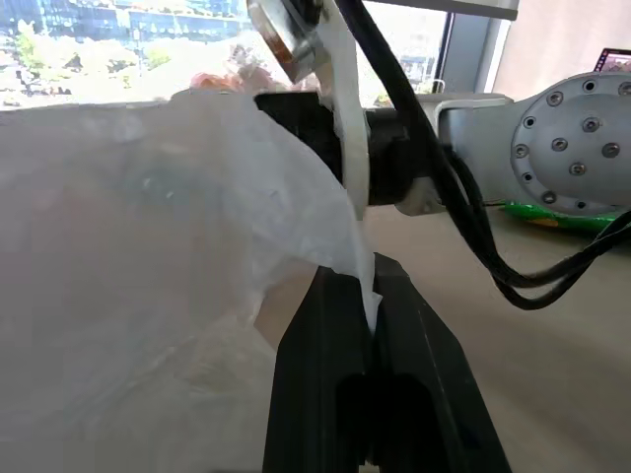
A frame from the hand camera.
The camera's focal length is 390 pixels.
Query: Give me the direct distance from the surface at (429,207) to the surface at (360,316).
Result: About 14.1 cm.
Query: Distance from the surface at (372,43) to the surface at (456,103)?
Result: About 12.3 cm.
Query: In this picture, how far from the camera is the surface at (456,103)?
Result: About 20.0 cm.
Query: Give me the depth of the surface at (503,108).
Result: About 18.3 cm.
